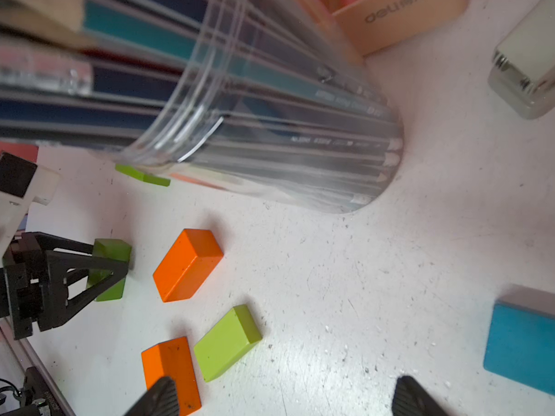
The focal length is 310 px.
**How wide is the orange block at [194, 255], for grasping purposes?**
I'd say 0.038 metres.

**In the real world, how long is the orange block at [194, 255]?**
I'd put the orange block at [194, 255] at 0.068 metres.

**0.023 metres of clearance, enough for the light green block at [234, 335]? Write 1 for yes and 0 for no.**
0

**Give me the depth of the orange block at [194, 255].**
I'd say 0.249 metres.

